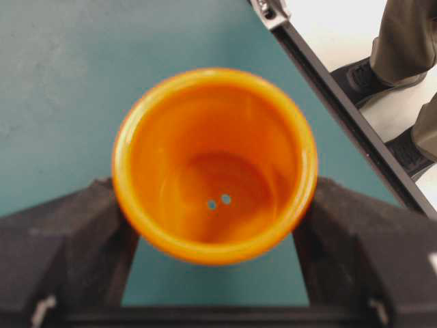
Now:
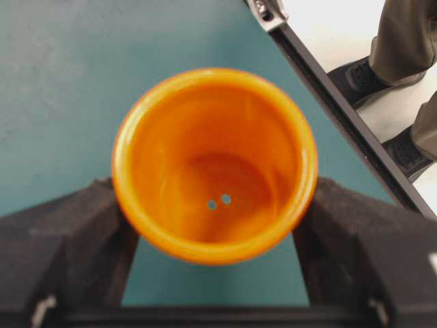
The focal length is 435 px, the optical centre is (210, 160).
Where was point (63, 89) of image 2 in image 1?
[66, 87]
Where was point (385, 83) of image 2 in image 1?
[386, 84]
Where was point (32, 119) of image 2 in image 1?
[34, 117]
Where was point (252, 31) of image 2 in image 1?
[255, 30]
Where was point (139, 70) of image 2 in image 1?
[142, 69]
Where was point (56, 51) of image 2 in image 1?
[59, 49]
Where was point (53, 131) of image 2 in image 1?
[56, 129]
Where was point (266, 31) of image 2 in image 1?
[269, 29]
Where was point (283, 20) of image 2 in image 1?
[285, 19]
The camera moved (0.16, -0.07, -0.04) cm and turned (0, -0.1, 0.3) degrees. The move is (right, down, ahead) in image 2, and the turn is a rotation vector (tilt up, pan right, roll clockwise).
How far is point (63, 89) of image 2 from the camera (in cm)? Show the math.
Same point in image 1: (66, 87)
Lens distortion: small
Without the rotation = (66, 87) rotated by (0, 0.1, -0.3) degrees = (66, 88)
Parallax in x = 66 − 63 = 3 px, too small to triangulate
Depth by eye ≈ 22.4 cm
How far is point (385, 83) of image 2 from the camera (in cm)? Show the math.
Same point in image 1: (386, 84)
Lens distortion: small
Without the rotation = (386, 84) rotated by (0, 0.1, -0.3) degrees = (386, 83)
Parallax in x = 386 − 385 = 1 px, too small to triangulate
Depth by eye ≈ 85.2 cm
